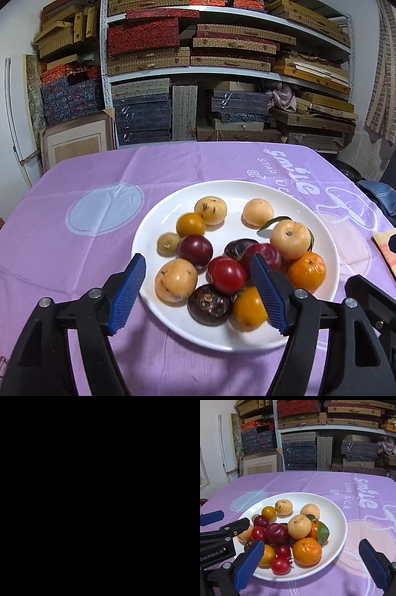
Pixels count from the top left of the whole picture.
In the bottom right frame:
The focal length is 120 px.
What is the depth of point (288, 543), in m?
0.218
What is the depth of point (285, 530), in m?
0.199
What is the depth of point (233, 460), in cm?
126.1
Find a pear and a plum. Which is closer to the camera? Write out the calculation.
Pear: at (299, 529), depth ≈ 18.7 cm
Plum: at (261, 521), depth ≈ 23.1 cm
Depths: 18.7 < 23.1
Closer to the camera: pear
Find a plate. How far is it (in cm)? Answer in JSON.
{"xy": [336, 516], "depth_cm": 26.5}
